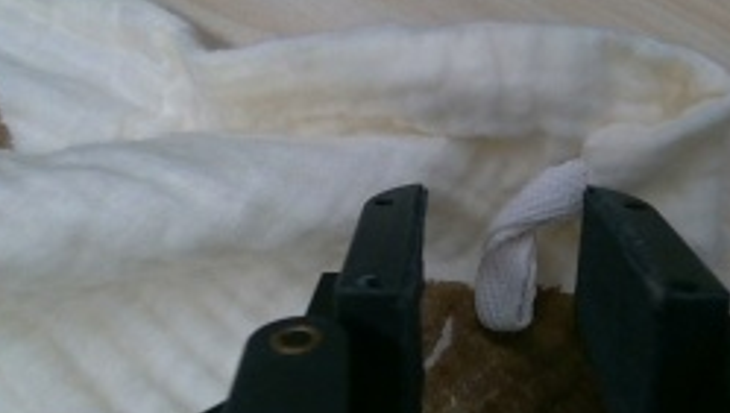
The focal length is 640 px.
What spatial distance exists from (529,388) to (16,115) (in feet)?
0.381

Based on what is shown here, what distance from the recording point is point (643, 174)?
0.101m

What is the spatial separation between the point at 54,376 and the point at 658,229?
112 mm

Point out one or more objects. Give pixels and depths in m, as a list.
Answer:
- cloth (112, 221): 0.105 m

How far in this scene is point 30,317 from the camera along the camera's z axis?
0.436 ft

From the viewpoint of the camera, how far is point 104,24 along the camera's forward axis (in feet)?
0.489

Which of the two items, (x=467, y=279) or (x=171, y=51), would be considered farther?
(x=171, y=51)

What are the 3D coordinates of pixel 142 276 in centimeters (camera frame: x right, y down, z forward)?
(-3.7, 1.2, 11.2)

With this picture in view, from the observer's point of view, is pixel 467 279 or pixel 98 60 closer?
pixel 467 279

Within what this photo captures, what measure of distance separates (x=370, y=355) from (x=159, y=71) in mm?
91

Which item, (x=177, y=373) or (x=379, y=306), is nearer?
(x=379, y=306)

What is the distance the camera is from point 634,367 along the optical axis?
2.89 inches

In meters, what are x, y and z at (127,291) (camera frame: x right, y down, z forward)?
(-0.042, 0.015, 0.121)

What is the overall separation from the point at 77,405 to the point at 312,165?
64mm

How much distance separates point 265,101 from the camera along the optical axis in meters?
0.124

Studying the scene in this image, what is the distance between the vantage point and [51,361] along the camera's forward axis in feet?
0.425

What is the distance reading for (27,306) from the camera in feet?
0.433

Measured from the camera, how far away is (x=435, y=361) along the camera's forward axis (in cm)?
10.8
